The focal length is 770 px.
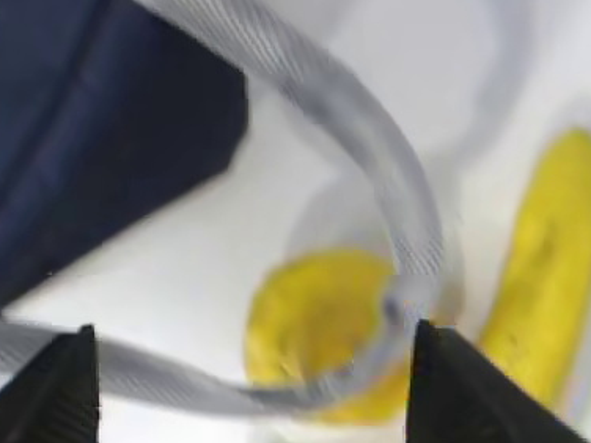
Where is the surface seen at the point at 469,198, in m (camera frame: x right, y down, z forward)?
(0.074, -0.010, 0.335)

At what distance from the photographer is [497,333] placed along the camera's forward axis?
310mm

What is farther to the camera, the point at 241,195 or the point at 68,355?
the point at 241,195

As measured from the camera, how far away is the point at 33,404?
3.63 inches

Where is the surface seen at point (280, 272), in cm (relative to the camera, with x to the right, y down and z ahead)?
(-0.7, 2.4, 35.6)

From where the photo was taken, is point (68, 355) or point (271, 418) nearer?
point (68, 355)

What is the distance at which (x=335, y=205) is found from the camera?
359mm

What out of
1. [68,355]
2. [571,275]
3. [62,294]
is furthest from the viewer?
[62,294]

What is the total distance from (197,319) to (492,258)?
14.4 cm

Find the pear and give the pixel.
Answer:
(324, 321)

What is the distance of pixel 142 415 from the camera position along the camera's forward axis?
0.387 meters

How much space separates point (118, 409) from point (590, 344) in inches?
9.00

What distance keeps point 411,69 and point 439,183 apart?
5.5cm

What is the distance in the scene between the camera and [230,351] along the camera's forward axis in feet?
1.210

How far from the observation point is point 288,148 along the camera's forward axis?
37.1cm

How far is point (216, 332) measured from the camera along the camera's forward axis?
37.2 centimetres

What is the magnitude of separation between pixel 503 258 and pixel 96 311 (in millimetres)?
209

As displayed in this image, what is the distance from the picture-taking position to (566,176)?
305mm
